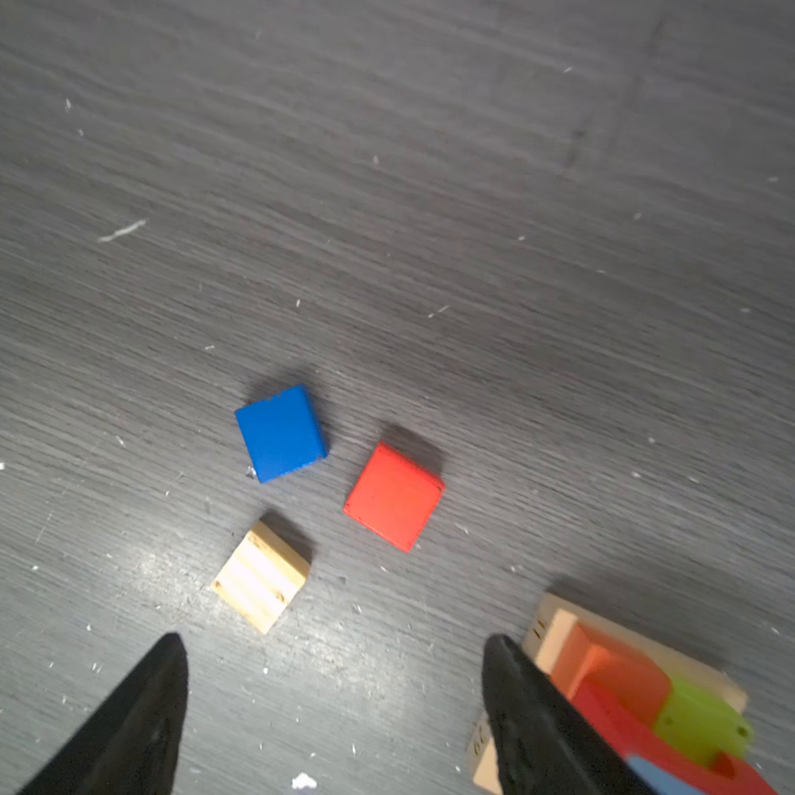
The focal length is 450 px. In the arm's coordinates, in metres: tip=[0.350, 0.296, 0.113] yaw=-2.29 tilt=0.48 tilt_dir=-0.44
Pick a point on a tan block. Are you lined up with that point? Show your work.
Tan block: at (262, 578)
Going straight down, the gripper lands at: (366, 533)
Offset right in the picture ≈ -0.043 m
Offset up in the picture ≈ -0.019 m
Picture right, in the arm's axes = (cos(yaw), sin(yaw)) = (cos(-2.29), sin(-2.29)) = (-0.659, -0.752)
Picture up, in the arm's axes = (-sin(yaw), cos(yaw)) = (0.752, -0.659)
Move = offset right * picture right + offset up * picture up = -0.043 * (-0.659, -0.752) + (-0.019) * (0.752, -0.659) = (0.014, 0.045) m
New position = tip + move = (0.350, 0.296) + (0.014, 0.045) = (0.364, 0.341) m
Length of the move = sqrt(0.014^2 + 0.045^2) = 0.047 m
Lined up (within 0.02 m)? 0.047 >= 0.02, so no
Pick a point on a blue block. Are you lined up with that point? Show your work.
Blue block: at (281, 432)
Going straight down, the gripper lands at: (366, 533)
Offset right in the picture ≈ -0.034 m
Offset up in the picture ≈ 0.037 m
Picture right, in the arm's axes = (cos(yaw), sin(yaw)) = (cos(-2.29), sin(-2.29)) = (-0.659, -0.752)
Picture up, in the arm's axes = (-sin(yaw), cos(yaw)) = (0.752, -0.659)
Move = offset right * picture right + offset up * picture up = -0.034 * (-0.659, -0.752) + 0.037 * (0.752, -0.659) = (0.050, 0.001) m
New position = tip + move = (0.350, 0.296) + (0.050, 0.001) = (0.400, 0.297) m
Length of the move = sqrt(0.050^2 + 0.001^2) = 0.050 m
Lined up (within 0.02 m)? 0.050 >= 0.02, so no
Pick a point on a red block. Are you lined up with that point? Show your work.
Red block: at (394, 498)
Going straight down, the gripper lands at: (366, 533)
Offset right in the picture ≈ 0.011 m
Offset up in the picture ≈ 0.013 m
Picture right, in the arm's axes = (cos(yaw), sin(yaw)) = (cos(-2.29), sin(-2.29)) = (-0.659, -0.752)
Picture up, in the arm's axes = (-sin(yaw), cos(yaw)) = (0.752, -0.659)
Move = offset right * picture right + offset up * picture up = 0.011 * (-0.659, -0.752) + 0.013 * (0.752, -0.659) = (0.003, -0.017) m
New position = tip + move = (0.350, 0.296) + (0.003, -0.017) = (0.353, 0.279) m
Length of the move = sqrt(0.003^2 + (-0.017)^2) = 0.017 m
Lined up (within 0.02 m)? 0.017 < 0.02, so yes
